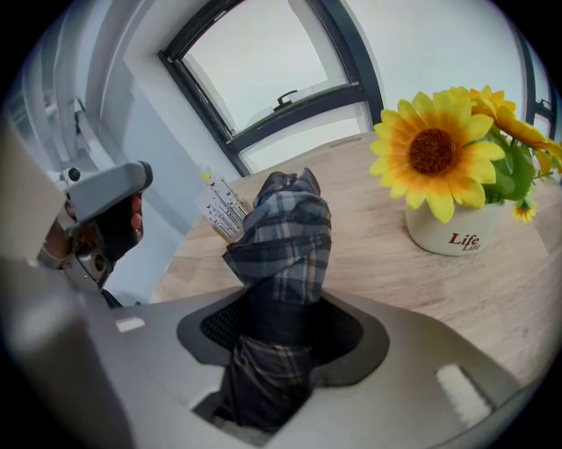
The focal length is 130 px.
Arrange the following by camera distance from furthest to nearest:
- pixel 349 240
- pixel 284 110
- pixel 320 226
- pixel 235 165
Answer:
pixel 235 165, pixel 284 110, pixel 349 240, pixel 320 226

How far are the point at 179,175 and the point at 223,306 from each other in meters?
0.931

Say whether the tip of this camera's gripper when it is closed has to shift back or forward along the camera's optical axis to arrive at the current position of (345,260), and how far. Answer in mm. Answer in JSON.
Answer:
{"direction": "forward", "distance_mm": 55}

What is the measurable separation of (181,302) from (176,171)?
3.005 ft

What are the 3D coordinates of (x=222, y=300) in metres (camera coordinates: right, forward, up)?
(-0.038, 0.072, -0.050)

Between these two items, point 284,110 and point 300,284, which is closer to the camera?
point 300,284

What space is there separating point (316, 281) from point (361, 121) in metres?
0.863

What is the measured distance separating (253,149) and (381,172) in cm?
89.7

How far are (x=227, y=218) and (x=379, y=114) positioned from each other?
799mm

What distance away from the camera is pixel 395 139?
0.244 feet

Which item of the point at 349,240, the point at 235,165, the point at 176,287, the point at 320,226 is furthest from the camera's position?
the point at 235,165

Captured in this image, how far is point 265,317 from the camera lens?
8.0 cm

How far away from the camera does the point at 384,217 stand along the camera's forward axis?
0.170 meters

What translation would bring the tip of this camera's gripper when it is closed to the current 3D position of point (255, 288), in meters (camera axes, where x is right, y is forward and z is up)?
(-0.012, -0.021, 0.007)

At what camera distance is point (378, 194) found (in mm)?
202

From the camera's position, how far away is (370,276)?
5.24 inches

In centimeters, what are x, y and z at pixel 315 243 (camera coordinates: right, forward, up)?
(2.2, 8.8, -1.5)

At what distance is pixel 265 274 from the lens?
83mm

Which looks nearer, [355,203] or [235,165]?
[355,203]

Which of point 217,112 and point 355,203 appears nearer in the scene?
point 355,203

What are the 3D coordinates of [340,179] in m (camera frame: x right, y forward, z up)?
(0.133, 0.283, 0.098)

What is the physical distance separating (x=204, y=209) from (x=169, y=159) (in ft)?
2.226

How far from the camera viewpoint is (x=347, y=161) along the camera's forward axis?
31.9cm

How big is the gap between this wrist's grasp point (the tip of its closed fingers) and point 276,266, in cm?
3.5

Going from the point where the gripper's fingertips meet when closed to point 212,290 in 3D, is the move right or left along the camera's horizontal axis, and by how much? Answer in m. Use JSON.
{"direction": "left", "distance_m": 0.135}

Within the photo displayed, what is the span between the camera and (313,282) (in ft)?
0.273

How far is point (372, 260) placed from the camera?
0.144m
